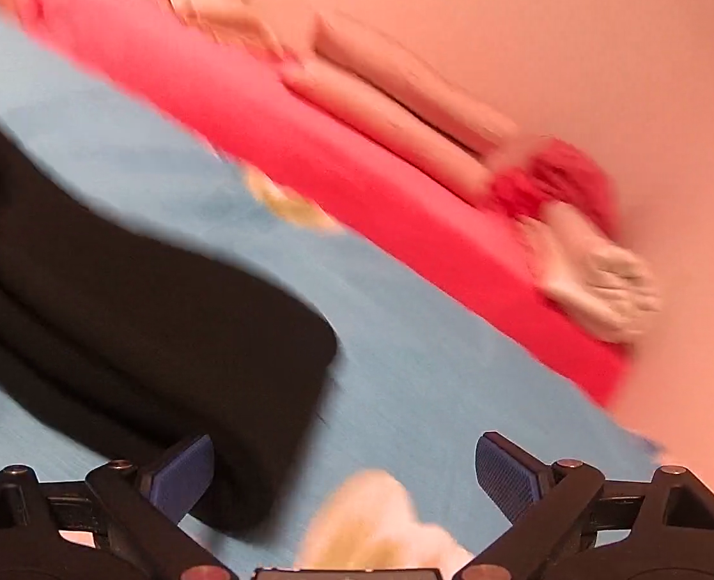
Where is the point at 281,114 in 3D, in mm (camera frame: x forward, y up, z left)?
(821, 320, 135)

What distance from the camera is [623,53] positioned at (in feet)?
3.98

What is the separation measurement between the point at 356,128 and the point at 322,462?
83.2cm

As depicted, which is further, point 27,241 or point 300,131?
point 300,131

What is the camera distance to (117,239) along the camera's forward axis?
0.737 ft

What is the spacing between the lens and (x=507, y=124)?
934 millimetres

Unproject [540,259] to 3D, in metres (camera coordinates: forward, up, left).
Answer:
(0.962, 0.068, -0.389)

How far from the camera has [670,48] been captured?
1158mm

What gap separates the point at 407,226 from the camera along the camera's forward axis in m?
0.85

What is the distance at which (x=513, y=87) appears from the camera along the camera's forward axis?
134.0cm

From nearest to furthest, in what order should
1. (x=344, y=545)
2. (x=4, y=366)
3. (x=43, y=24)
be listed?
(x=4, y=366)
(x=344, y=545)
(x=43, y=24)

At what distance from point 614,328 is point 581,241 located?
19.2 cm

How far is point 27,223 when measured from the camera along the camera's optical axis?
0.20m

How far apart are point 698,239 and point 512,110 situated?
0.69 m

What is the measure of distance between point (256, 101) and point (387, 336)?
656mm

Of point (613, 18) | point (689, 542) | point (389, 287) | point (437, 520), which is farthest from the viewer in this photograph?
point (613, 18)

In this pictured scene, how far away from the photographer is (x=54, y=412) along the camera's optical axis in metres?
0.14

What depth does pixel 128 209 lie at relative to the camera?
0.905ft

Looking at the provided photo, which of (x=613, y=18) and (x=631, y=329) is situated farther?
(x=613, y=18)

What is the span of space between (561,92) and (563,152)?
0.818 ft

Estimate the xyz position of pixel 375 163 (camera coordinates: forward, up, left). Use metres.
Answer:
(0.862, 0.234, -0.035)

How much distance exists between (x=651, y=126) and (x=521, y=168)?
1.691 feet
